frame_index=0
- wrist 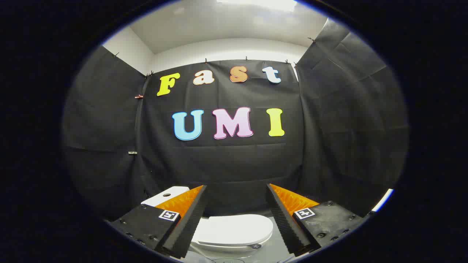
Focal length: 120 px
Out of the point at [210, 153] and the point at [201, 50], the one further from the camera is the point at [201, 50].
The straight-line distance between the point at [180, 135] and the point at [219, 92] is 63.0 centimeters.
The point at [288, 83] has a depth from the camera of 128.1 centimeters.
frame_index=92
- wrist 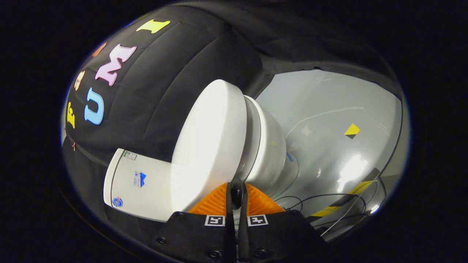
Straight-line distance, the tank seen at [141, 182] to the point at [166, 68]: 70.9 centimeters.
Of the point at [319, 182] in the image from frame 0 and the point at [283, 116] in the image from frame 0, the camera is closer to the point at [319, 182] in the image from frame 0.
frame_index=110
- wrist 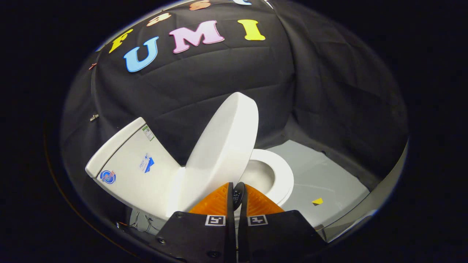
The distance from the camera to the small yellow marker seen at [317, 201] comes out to 43.4 centimeters.
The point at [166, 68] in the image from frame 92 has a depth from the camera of 52.4 centimeters.
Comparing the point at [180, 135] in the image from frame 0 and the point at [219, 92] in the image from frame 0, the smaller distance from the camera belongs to the point at [180, 135] in the image from frame 0.
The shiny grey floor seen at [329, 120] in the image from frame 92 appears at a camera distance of 35.0 centimeters.
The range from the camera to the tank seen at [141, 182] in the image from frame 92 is 30.9 centimeters.
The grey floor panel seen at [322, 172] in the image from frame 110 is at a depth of 59.1 centimeters.
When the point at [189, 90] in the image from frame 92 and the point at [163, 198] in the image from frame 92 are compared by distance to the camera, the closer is the point at [163, 198] in the image from frame 92.
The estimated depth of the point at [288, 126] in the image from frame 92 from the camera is 49.6 centimeters.
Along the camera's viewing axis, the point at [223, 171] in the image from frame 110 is 14.1 centimeters out.
